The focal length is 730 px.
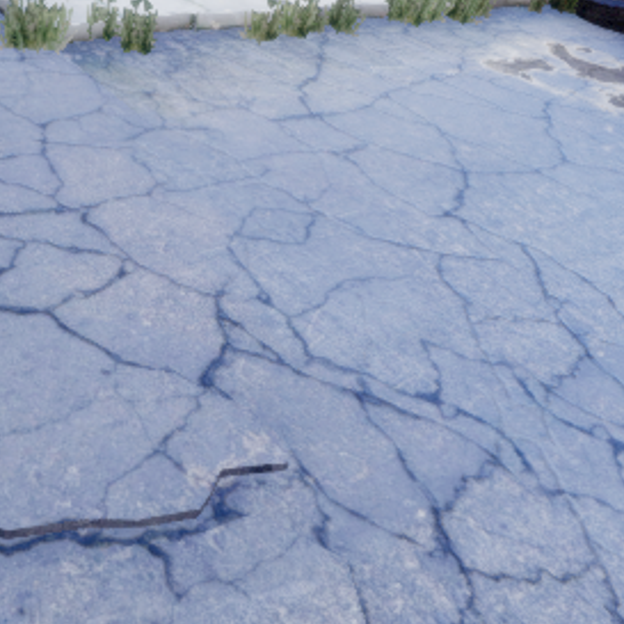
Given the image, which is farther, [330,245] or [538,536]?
[330,245]

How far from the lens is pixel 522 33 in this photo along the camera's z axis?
8.61 meters

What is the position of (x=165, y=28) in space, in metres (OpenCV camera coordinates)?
(-1.30, -2.53, 6.13)

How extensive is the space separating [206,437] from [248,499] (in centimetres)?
25

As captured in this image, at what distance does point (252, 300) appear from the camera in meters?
3.42

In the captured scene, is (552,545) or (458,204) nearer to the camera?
(552,545)

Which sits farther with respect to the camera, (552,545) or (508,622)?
(552,545)

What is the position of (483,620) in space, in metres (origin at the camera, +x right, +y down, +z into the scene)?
(0.48, 0.91, 2.49)

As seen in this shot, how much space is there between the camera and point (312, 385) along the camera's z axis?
3.09 m

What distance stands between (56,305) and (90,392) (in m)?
0.55

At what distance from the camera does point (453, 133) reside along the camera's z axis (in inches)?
223

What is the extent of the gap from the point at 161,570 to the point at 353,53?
5556 millimetres

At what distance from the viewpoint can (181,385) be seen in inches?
111

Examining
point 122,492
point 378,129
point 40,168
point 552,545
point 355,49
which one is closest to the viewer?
point 122,492

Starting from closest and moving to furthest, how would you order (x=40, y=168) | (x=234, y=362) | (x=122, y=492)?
(x=122, y=492)
(x=234, y=362)
(x=40, y=168)

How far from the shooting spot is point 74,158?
403 centimetres

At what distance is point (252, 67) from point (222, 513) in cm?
434

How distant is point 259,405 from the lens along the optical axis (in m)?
2.91

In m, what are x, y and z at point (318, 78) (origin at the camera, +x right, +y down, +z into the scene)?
(0.03, -1.95, 6.00)

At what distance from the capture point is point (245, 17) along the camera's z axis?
6347mm

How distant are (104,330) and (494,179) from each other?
3139mm

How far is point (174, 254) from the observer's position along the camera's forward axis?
139 inches

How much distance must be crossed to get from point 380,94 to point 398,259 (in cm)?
247
